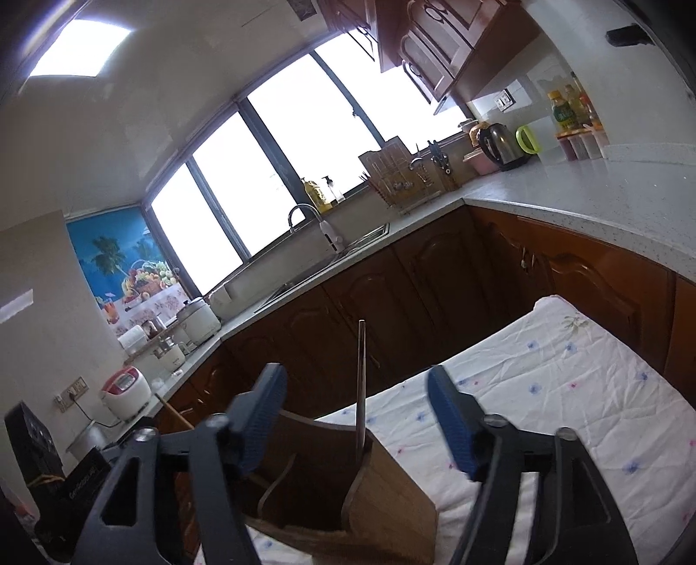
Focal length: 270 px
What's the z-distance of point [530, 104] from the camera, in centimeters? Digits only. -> 77
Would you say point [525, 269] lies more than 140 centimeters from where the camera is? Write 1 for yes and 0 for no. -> 0
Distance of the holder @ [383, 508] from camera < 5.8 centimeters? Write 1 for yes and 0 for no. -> 0
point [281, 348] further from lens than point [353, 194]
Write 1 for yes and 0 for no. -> 0
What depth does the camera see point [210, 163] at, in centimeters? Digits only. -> 173
